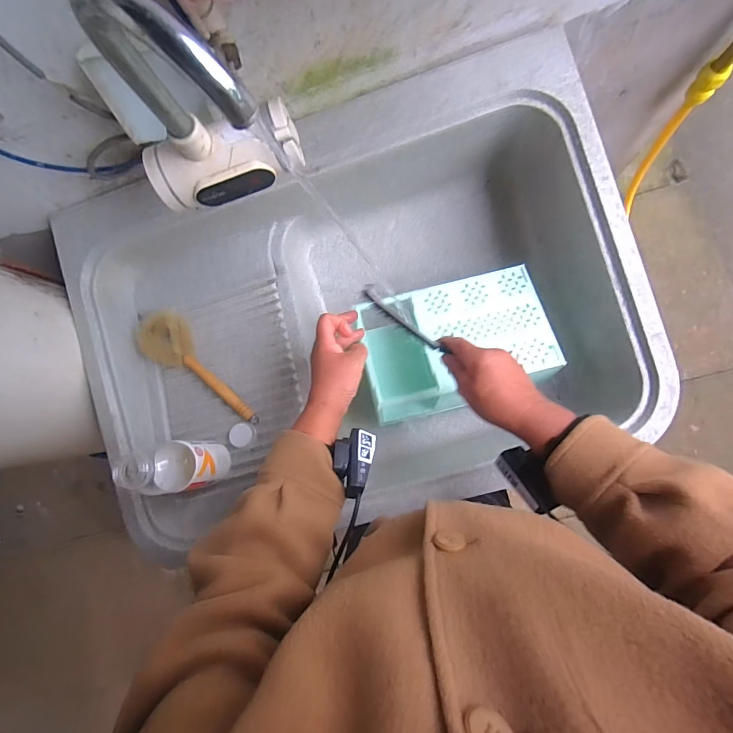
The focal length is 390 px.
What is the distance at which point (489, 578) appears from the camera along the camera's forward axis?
9.08 inches

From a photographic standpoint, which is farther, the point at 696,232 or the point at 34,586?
the point at 34,586

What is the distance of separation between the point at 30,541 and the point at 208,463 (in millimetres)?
1602

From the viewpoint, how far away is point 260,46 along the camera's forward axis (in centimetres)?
45.5

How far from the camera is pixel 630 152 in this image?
94.5 cm

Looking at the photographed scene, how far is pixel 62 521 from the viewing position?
1.564m

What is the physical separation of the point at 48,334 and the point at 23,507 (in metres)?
1.352

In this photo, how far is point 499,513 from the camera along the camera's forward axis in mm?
292

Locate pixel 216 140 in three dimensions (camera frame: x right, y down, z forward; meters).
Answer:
(-0.144, -0.217, 0.374)

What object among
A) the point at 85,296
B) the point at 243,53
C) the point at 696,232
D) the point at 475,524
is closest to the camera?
the point at 475,524

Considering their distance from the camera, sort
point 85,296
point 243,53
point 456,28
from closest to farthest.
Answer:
point 243,53 < point 456,28 < point 85,296

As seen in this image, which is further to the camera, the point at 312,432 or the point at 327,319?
the point at 327,319

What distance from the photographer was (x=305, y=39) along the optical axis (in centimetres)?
46.4

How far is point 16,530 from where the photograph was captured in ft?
4.941

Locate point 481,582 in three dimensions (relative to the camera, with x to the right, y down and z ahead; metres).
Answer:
(0.068, 0.127, 0.230)

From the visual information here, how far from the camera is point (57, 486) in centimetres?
146.2

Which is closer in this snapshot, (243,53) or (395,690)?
(395,690)

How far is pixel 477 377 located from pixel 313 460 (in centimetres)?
19.4

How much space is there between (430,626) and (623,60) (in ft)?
2.769

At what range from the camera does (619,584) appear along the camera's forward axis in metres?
0.199

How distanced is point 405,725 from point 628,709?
91 mm

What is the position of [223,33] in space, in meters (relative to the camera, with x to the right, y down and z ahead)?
(-0.148, -0.343, 0.402)

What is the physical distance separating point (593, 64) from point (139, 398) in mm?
896
